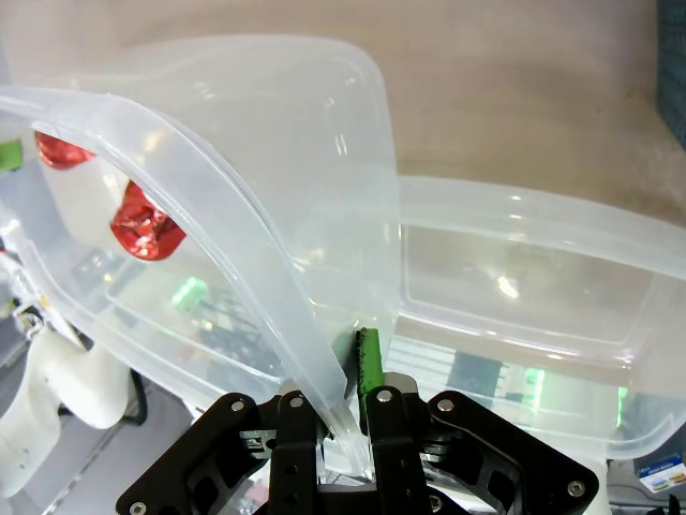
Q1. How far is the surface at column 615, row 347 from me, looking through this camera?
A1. 0.309 m

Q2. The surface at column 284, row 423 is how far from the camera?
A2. 0.100 m

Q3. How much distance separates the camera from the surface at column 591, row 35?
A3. 0.183 m

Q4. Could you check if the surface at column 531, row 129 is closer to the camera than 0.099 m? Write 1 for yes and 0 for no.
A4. 0

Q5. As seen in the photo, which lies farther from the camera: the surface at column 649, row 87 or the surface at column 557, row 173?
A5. The surface at column 557, row 173

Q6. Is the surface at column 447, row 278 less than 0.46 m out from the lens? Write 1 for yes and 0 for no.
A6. 1

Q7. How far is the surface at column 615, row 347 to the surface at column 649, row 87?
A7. 0.245 m

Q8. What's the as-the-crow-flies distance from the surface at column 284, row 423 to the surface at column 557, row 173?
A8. 0.256 m

